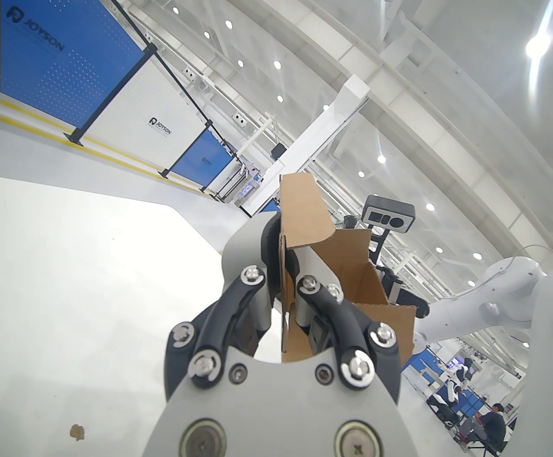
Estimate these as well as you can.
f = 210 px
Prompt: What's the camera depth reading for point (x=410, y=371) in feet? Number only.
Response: 15.7

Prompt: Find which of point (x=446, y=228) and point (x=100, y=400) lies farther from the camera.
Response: point (x=446, y=228)

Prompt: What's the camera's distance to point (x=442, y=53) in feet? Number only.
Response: 8.7

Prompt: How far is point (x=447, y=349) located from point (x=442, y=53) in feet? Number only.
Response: 20.5

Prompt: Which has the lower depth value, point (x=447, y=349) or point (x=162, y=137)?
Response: point (x=162, y=137)

